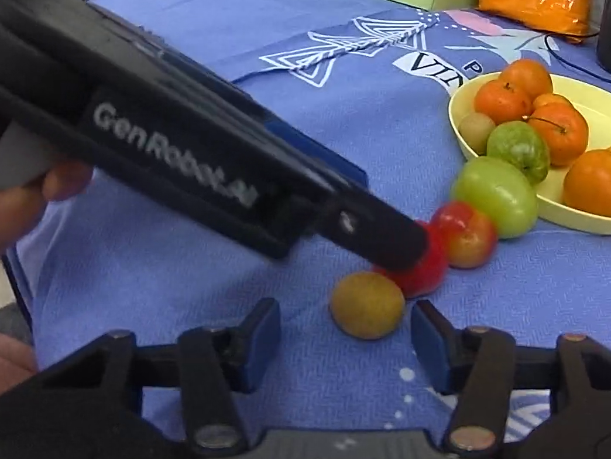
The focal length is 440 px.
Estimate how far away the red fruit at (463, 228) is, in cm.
19.5
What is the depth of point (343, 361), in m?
0.151
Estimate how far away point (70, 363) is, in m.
0.069
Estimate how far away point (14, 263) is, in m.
0.193
